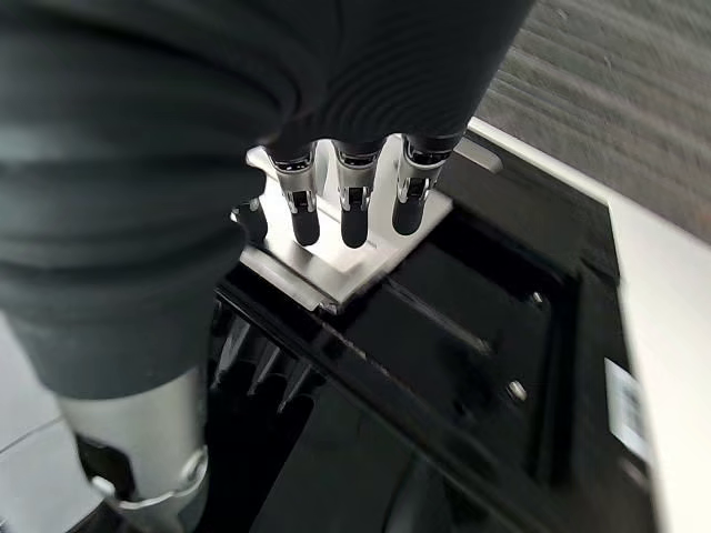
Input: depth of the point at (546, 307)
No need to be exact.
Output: 19 cm
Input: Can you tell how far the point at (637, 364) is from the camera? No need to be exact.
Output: 18 cm
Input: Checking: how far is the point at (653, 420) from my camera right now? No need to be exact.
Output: 16 cm
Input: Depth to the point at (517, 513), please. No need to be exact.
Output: 12 cm
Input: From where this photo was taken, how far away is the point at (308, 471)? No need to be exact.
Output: 14 cm
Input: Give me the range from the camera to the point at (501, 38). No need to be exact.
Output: 6 cm
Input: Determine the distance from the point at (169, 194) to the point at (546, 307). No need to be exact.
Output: 20 cm
